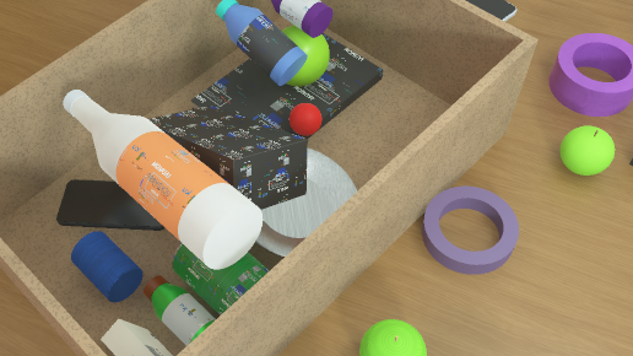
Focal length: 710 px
<question>Say which is nearer to the lens: the spot at (206, 50) or the box at pixel (136, 350).</question>
<answer>The box at pixel (136, 350).</answer>
<question>how far away is the bottle at pixel (298, 6) from the box at pixel (136, 350)
Report lengths in cm.</question>
<answer>47.3 centimetres.</answer>
<question>How far off is the spot at (422, 57) from whoever took this picture, in cm?</question>
<answer>98.5 centimetres.</answer>
<question>Is it the case that the spot at (303, 141) is closer to the camera than the spot at (158, 85)? Answer yes or no.</question>
<answer>Yes.</answer>
